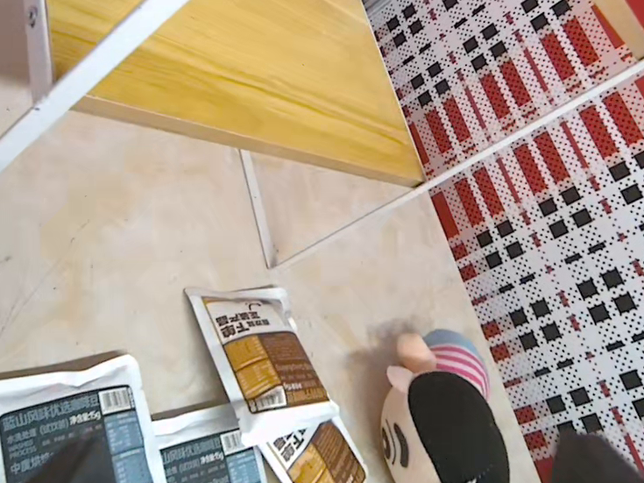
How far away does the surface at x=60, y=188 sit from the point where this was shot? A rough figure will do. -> By my estimate, the surface at x=60, y=188 is 399 mm from the camera.
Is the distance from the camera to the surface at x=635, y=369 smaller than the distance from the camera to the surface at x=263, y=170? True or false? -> False
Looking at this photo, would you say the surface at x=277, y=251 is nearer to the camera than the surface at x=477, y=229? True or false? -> True
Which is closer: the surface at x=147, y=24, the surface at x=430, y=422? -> For the surface at x=147, y=24 versus the surface at x=430, y=422, closer to the camera is the surface at x=147, y=24.
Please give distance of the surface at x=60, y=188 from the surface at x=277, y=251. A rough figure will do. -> In the real scene, the surface at x=60, y=188 and the surface at x=277, y=251 are separated by 203 mm, point to point.
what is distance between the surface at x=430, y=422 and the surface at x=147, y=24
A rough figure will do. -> A straight line from the surface at x=430, y=422 to the surface at x=147, y=24 would be 400 mm long.
